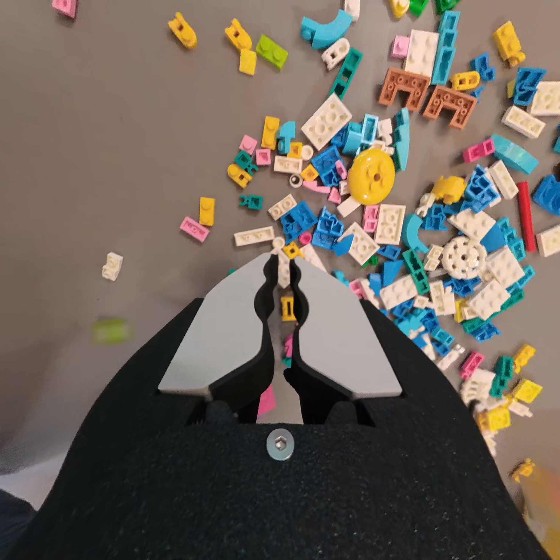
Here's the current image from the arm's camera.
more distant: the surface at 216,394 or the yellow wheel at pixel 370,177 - the yellow wheel at pixel 370,177
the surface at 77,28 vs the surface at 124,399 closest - the surface at 124,399
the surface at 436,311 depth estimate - 16.8 cm
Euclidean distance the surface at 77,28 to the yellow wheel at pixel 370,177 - 17.4 cm
